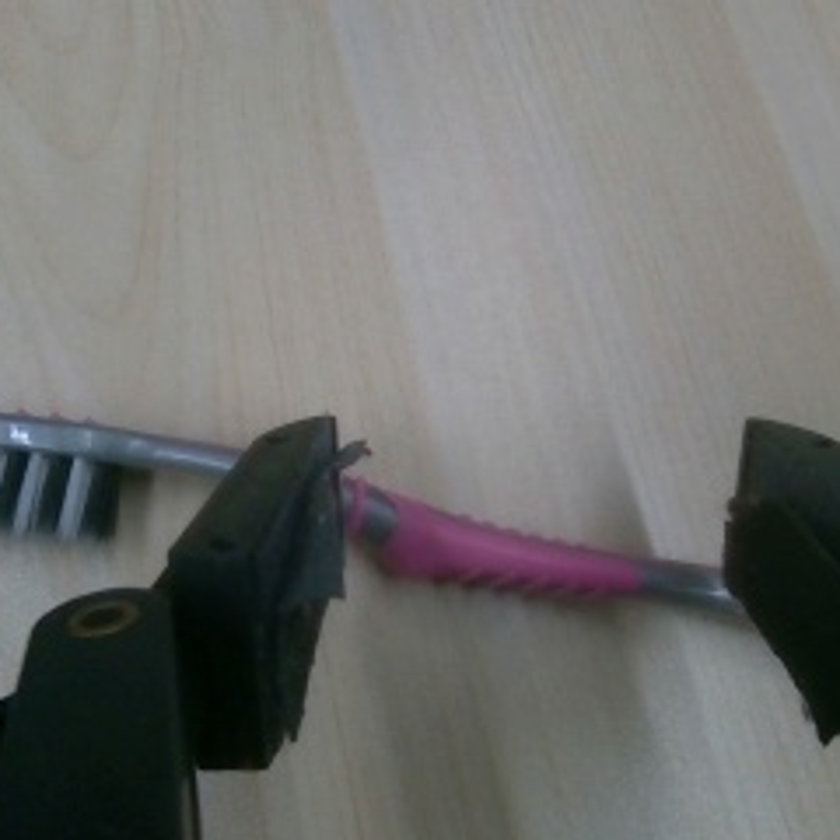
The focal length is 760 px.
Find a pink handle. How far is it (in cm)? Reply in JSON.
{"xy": [439, 547], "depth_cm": 11.3}
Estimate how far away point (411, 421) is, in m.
0.127
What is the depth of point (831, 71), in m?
0.157
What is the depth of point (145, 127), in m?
0.133
